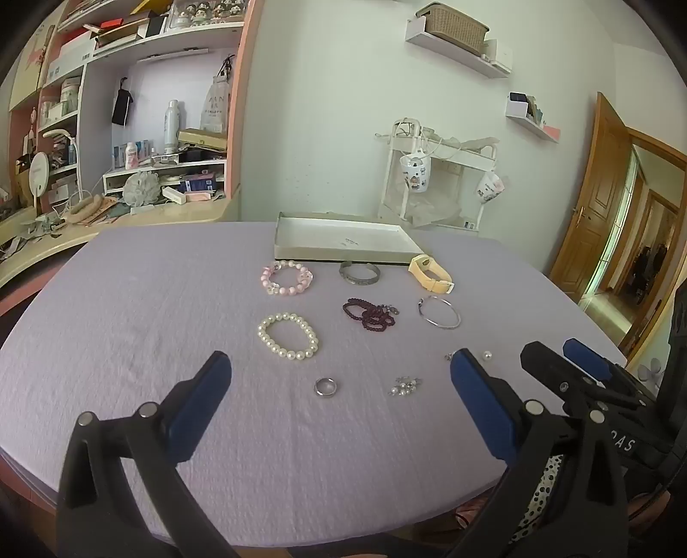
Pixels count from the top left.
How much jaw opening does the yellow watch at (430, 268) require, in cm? 8.5
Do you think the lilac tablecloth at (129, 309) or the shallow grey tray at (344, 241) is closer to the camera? lilac tablecloth
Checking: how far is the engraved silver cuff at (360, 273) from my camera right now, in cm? 44.1
